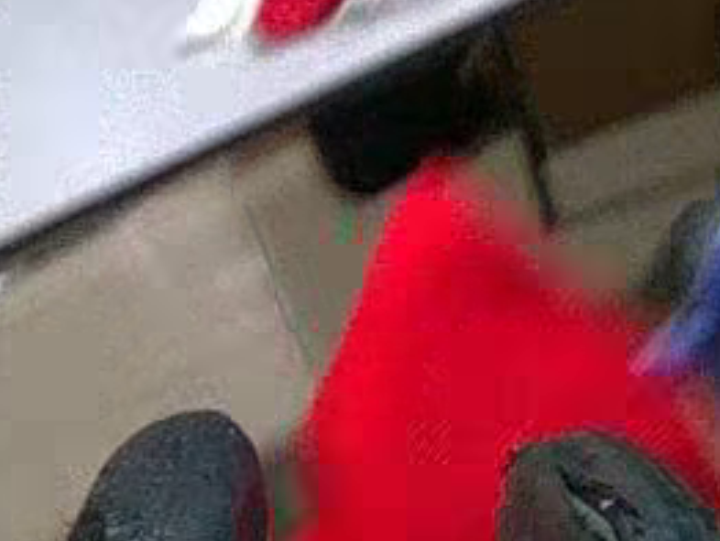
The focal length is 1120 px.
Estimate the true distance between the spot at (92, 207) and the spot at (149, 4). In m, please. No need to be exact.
0.33
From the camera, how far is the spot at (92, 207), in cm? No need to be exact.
74
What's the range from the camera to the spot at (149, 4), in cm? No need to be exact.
100
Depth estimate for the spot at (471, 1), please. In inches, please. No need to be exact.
31
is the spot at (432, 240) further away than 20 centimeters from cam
No.
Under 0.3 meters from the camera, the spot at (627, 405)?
Yes.
